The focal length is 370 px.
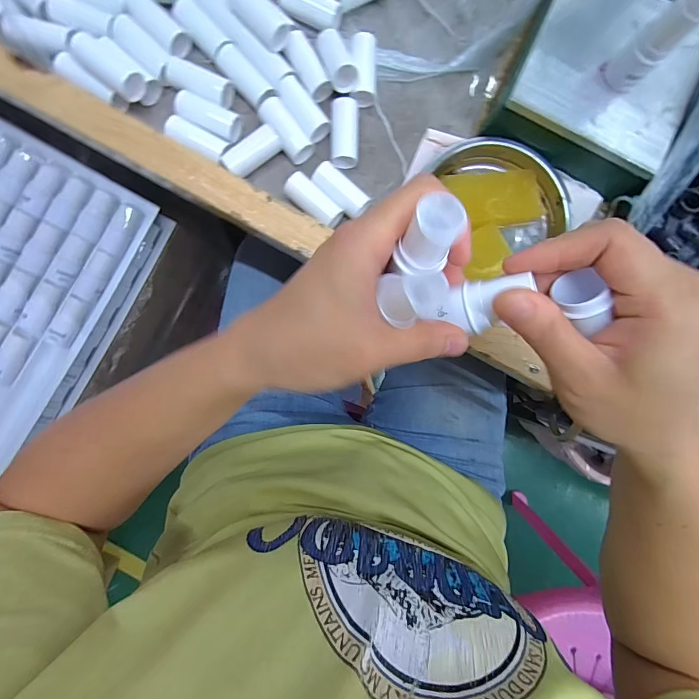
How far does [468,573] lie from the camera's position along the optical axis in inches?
9.89

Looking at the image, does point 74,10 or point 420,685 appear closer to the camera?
point 420,685

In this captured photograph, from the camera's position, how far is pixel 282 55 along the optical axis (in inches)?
11.26

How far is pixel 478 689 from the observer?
18.1 cm

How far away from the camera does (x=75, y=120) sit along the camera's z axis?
0.267 metres

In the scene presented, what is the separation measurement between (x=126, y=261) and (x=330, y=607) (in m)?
0.415

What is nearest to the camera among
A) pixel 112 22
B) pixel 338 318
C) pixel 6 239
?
pixel 338 318

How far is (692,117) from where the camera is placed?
0.873 ft

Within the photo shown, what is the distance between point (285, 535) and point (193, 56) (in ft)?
1.203

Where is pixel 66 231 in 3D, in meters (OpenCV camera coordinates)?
(-0.308, -0.128, 0.403)

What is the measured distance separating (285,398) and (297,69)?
309 millimetres

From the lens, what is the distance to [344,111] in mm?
290

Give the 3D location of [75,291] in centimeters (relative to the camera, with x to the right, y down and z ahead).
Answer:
(-30.4, -6.5, 41.0)

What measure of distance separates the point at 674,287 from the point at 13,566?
1.074ft

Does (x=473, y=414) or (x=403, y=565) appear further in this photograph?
(x=473, y=414)

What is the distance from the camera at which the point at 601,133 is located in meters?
0.268

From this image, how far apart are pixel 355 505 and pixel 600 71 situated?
373 mm

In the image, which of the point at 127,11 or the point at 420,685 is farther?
the point at 127,11

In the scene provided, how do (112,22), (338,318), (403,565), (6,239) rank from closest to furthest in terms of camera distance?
(338,318) → (403,565) → (112,22) → (6,239)

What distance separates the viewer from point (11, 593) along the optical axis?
17.9 centimetres

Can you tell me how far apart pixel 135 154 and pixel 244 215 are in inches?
3.54

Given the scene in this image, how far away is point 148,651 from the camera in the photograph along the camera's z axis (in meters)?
0.162

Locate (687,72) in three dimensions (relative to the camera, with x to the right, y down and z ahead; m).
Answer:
(0.250, -0.205, 0.275)
